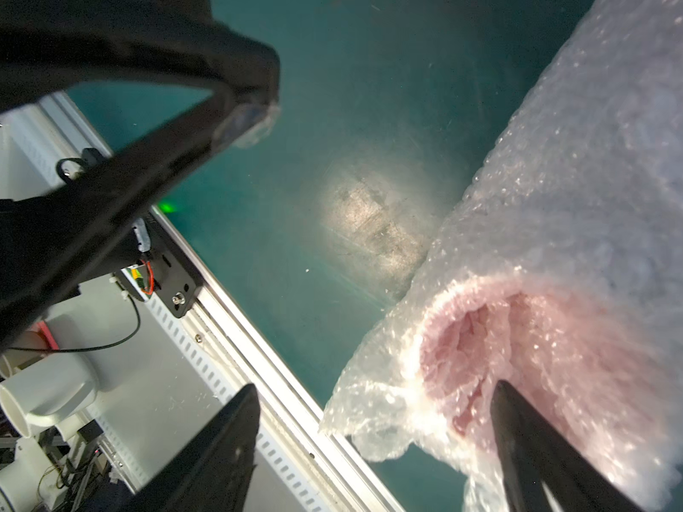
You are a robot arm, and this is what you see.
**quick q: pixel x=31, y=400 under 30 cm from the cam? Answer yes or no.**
No.

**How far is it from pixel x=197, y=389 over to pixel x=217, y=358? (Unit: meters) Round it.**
0.08 m.

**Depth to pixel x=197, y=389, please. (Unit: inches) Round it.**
15 in.

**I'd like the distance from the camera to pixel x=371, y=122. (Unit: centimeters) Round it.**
18 cm.

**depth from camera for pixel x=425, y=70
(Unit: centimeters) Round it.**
16 cm.

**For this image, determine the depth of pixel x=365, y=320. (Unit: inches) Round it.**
9 in.

